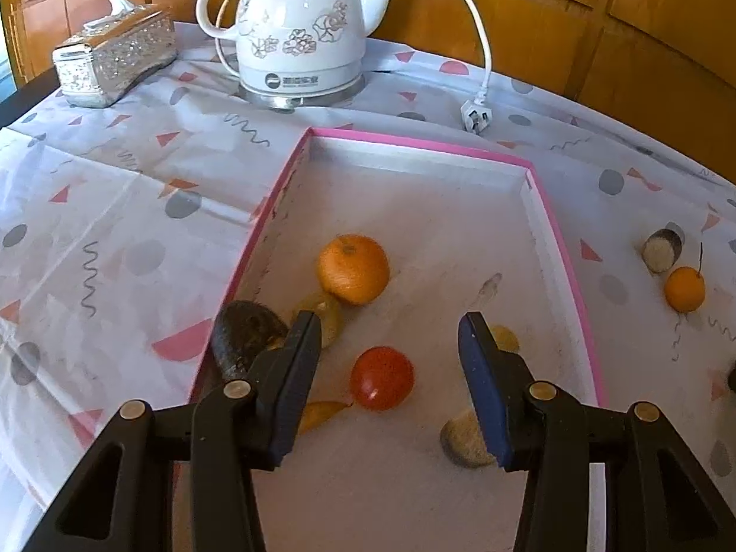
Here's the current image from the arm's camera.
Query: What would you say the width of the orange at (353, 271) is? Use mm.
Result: Approx. 37 millimeters
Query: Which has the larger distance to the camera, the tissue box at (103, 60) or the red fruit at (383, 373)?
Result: The tissue box
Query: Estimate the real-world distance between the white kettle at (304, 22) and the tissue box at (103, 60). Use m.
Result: Approx. 0.278 meters
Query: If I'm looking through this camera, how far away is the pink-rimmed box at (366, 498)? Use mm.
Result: Approx. 125 millimeters
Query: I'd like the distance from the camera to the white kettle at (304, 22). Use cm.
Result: Approx. 30.4 centimeters
